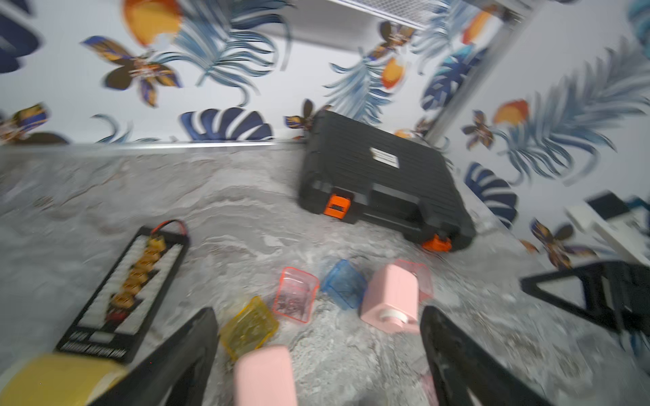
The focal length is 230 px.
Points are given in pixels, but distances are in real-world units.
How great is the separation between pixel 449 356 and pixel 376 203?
0.384 meters

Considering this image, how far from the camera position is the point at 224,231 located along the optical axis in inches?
14.69

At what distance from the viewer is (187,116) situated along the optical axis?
1.531 feet

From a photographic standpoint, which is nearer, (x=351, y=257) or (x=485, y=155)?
(x=351, y=257)

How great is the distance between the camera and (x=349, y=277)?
1.274 ft

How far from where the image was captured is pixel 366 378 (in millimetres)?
305

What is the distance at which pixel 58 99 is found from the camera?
36.3cm

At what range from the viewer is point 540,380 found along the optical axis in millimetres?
378

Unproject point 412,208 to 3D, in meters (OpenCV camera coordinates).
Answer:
(0.184, 0.031, 0.457)

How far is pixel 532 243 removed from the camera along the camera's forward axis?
64.2 cm

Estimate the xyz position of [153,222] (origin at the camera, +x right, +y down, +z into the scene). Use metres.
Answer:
(-0.255, 0.043, 0.345)

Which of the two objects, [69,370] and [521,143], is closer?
[69,370]

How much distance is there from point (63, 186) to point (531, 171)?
1.010 metres

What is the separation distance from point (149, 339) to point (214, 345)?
0.816 feet

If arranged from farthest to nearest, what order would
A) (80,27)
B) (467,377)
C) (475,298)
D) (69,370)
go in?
(475,298)
(80,27)
(69,370)
(467,377)

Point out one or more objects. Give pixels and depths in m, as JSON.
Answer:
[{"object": "yellow sharpener", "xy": [59, 379], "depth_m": 0.170}, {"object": "yellow tray", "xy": [247, 328], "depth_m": 0.298}, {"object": "black connector board", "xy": [122, 295], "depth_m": 0.264}]

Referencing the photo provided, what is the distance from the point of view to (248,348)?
0.284m

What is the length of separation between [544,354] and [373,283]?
36.1 centimetres
